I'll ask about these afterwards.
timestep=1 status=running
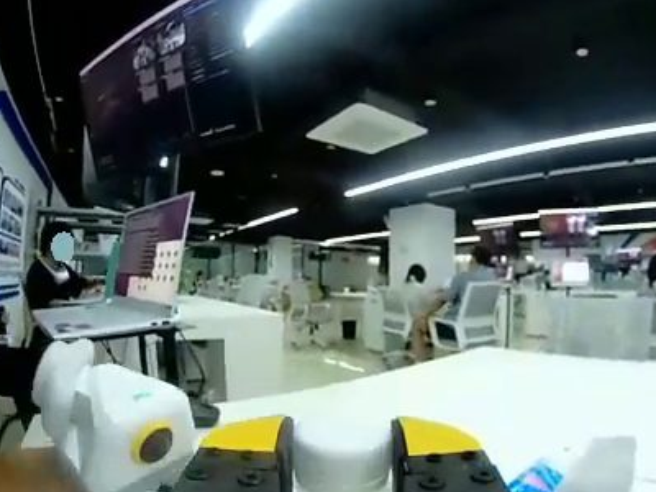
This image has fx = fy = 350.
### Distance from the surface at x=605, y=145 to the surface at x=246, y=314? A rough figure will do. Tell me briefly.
Roughly 4621 millimetres.

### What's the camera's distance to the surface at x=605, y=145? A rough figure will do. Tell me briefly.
3305 millimetres.

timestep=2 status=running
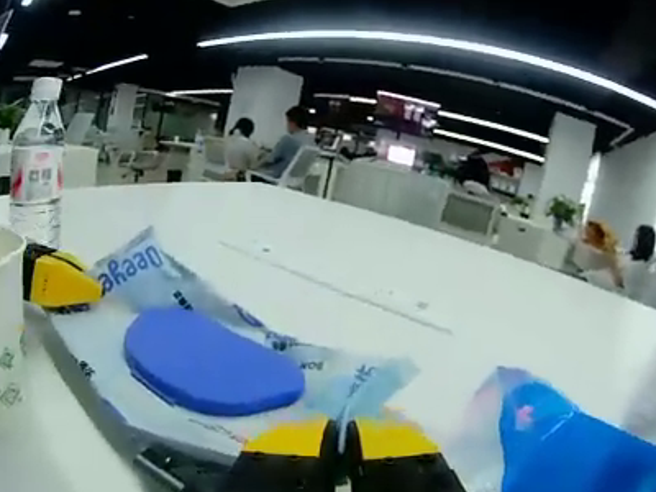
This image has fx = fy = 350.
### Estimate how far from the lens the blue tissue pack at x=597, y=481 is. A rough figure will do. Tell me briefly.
Close to 72 millimetres.

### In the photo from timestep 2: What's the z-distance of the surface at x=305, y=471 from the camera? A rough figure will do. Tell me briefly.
74 millimetres, roughly.

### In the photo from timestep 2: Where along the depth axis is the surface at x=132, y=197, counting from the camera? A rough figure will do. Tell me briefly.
Estimated at 606 millimetres.

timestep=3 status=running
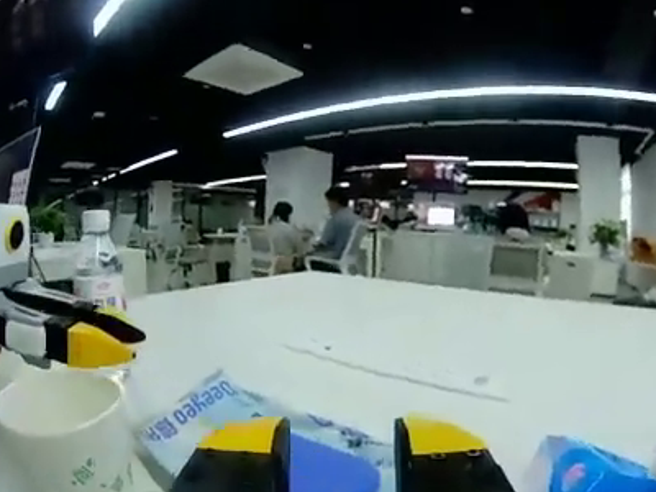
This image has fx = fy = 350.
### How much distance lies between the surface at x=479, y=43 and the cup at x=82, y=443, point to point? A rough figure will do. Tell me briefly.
Just about 3780 millimetres.

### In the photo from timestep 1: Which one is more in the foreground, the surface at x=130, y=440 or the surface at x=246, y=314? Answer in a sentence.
The surface at x=130, y=440 is in front.

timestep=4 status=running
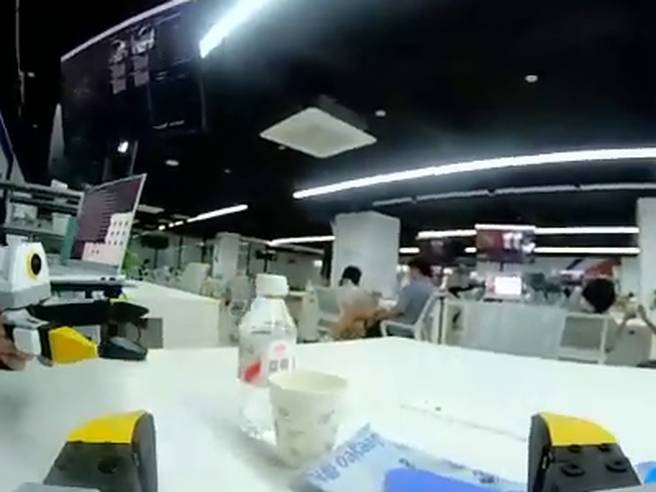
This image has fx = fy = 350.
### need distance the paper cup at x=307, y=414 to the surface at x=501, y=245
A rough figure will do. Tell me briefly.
Around 3177 millimetres.

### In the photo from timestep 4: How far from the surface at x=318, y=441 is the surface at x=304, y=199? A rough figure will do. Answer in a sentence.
I get 5344 millimetres.

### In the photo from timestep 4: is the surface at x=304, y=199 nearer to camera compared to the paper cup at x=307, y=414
No.

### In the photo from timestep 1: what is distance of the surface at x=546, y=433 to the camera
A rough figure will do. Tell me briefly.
Somewhere near 374 millimetres.

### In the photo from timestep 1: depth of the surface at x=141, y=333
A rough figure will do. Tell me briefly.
Estimated at 557 millimetres.

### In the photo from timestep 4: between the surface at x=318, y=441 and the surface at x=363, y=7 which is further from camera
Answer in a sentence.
That's the surface at x=363, y=7.

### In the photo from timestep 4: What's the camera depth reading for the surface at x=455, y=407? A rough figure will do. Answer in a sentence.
It's 467 millimetres away.

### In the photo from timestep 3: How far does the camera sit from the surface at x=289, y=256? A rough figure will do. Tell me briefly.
Looks like 3546 millimetres.

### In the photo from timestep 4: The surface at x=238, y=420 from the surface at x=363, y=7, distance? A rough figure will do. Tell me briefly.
Just about 2599 millimetres.

